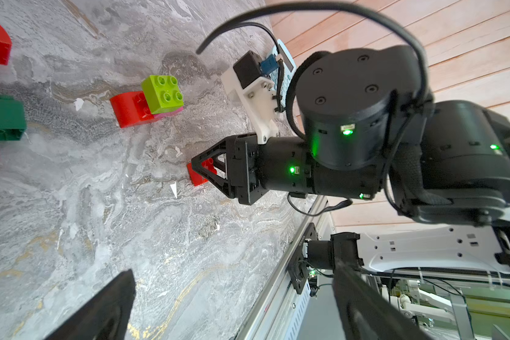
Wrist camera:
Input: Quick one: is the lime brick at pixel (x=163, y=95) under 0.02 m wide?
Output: no
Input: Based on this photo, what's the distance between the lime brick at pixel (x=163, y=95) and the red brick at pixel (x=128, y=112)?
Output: Approximately 0.047 m.
